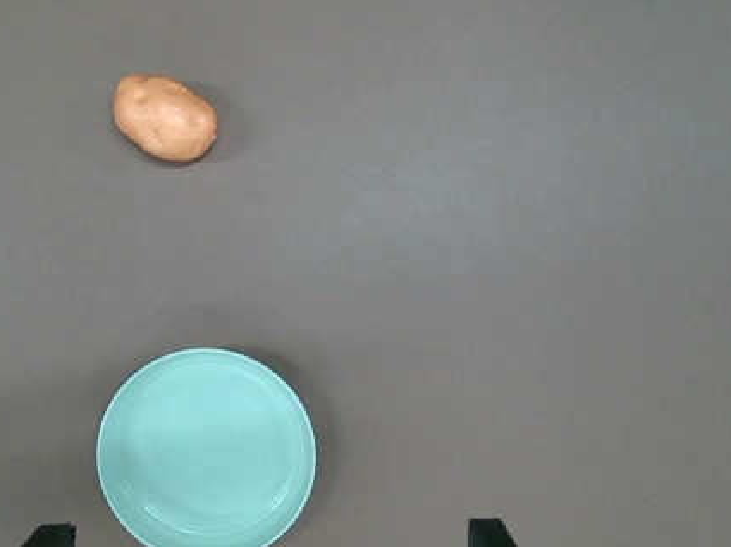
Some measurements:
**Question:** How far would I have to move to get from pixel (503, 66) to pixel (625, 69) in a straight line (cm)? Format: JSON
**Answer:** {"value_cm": 11.4}

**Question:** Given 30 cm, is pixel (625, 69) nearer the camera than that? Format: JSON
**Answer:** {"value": false}

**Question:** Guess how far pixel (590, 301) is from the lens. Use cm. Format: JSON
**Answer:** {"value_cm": 63.7}

